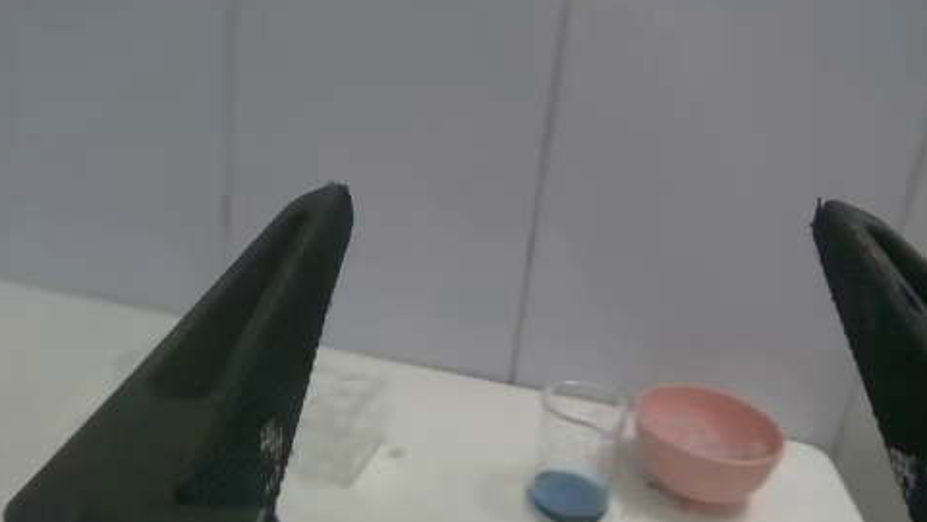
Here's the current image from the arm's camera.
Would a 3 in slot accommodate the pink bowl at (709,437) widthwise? No.
